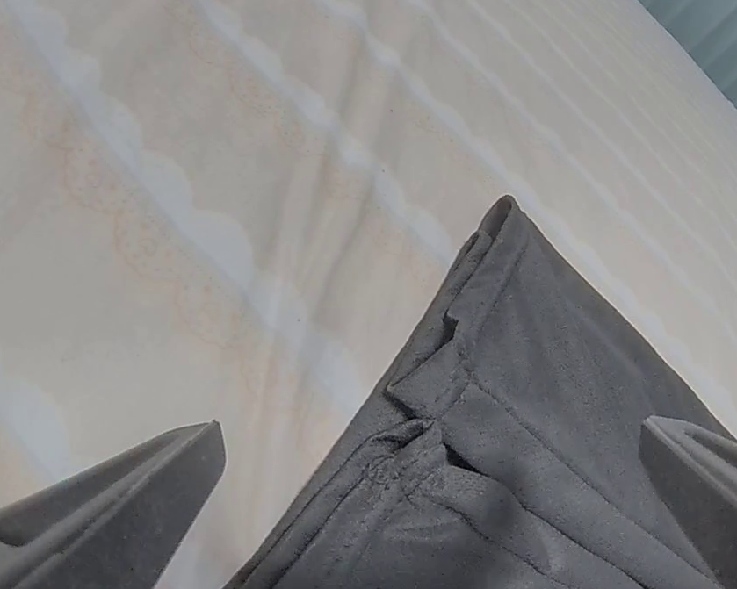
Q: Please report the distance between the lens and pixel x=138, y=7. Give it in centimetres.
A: 16.6 centimetres
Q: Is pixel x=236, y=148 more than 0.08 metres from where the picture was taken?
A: yes
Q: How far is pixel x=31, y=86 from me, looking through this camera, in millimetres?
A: 133 millimetres
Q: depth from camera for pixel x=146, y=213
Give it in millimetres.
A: 140 millimetres
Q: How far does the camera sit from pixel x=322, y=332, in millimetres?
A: 154 millimetres
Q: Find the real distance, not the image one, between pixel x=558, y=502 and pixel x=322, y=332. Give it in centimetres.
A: 10.7 centimetres
